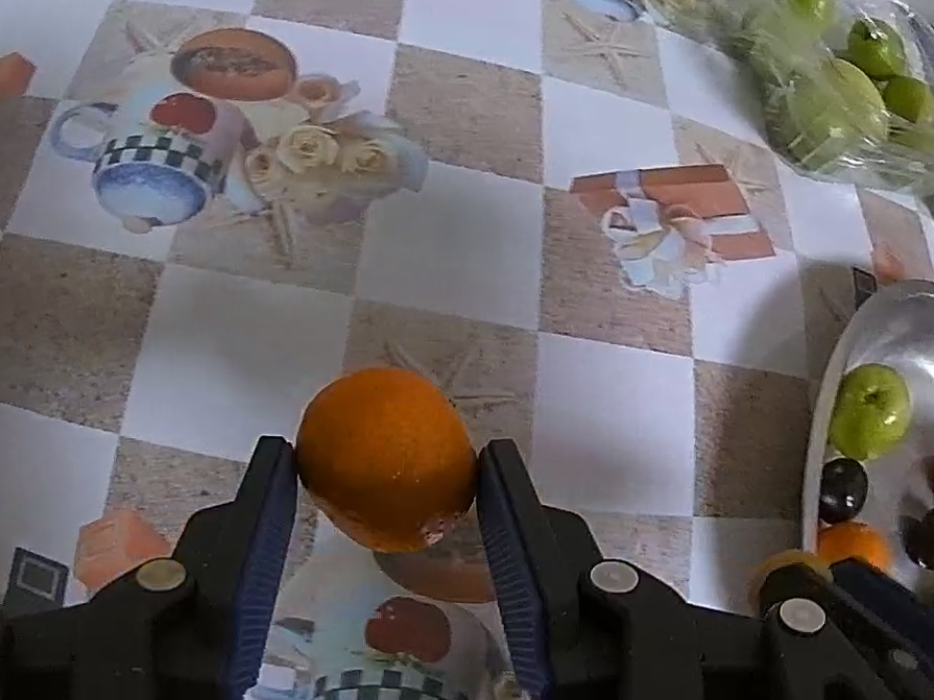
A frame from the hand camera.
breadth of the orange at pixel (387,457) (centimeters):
3.6
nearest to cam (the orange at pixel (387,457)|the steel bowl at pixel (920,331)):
orange
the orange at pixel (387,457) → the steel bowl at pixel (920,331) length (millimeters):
292
